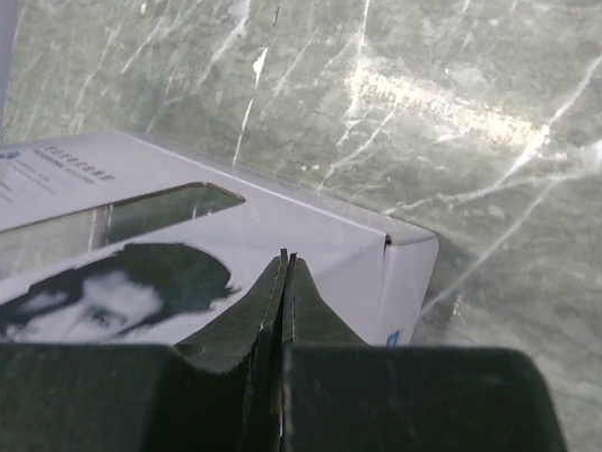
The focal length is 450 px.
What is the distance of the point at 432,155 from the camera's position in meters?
0.254

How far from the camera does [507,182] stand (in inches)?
9.03

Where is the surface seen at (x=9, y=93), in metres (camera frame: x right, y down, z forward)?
(-0.431, -0.196, 0.648)

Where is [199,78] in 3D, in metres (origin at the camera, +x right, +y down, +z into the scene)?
(-0.087, -0.127, 0.378)

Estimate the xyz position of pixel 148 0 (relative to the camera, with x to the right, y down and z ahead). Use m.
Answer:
(-0.147, -0.217, 0.420)

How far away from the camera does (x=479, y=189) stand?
0.238 metres

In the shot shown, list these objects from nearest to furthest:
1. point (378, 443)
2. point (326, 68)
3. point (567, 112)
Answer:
point (378, 443)
point (567, 112)
point (326, 68)

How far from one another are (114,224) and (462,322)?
188 mm

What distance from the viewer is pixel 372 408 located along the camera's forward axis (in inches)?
1.23

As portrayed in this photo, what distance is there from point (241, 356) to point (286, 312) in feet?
0.094

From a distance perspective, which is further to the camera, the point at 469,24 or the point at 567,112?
the point at 469,24

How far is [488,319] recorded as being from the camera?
23.9 centimetres

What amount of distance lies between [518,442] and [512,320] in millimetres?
226

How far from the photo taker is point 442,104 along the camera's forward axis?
24.8 centimetres

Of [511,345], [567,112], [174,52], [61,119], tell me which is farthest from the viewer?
[61,119]

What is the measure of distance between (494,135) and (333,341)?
0.631 ft

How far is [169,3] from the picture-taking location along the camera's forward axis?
0.400 m

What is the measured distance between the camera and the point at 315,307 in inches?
3.91

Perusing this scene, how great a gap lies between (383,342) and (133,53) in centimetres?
37.7

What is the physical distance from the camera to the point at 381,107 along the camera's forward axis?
272 millimetres

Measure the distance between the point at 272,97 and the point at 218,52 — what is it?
7.6 cm

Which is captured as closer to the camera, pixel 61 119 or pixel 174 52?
pixel 174 52

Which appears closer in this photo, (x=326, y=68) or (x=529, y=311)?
(x=529, y=311)
